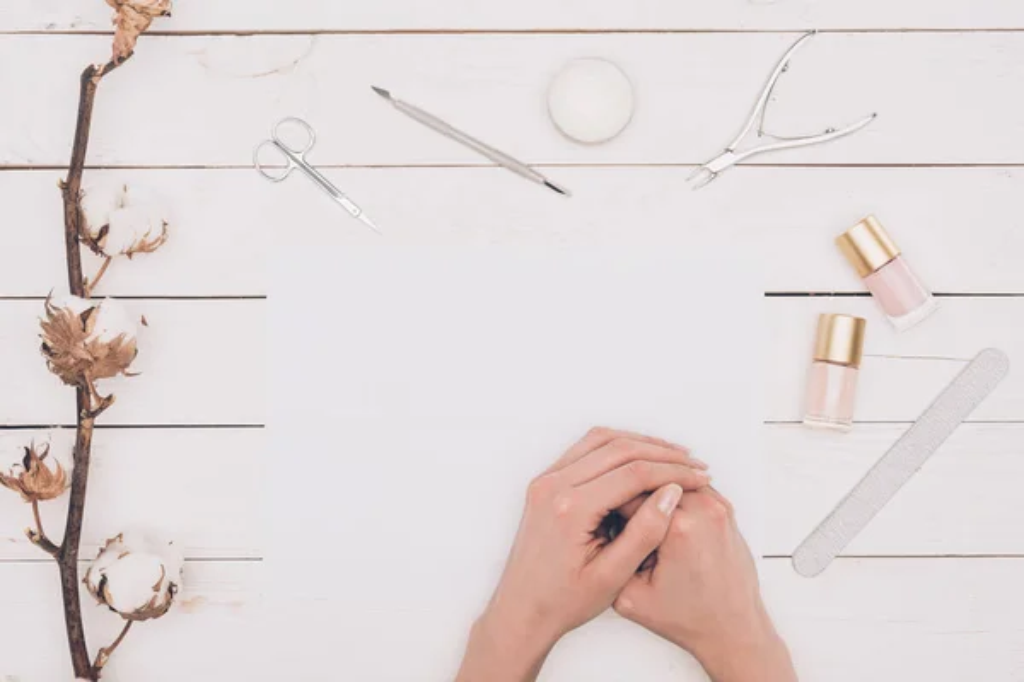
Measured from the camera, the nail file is 0.79 metres away.
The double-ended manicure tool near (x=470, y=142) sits 0.77 metres from the camera.
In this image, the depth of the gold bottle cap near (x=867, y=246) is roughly 0.77 metres.
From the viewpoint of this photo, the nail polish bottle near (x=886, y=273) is 0.77 metres away.
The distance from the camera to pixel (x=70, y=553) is 0.77 metres.
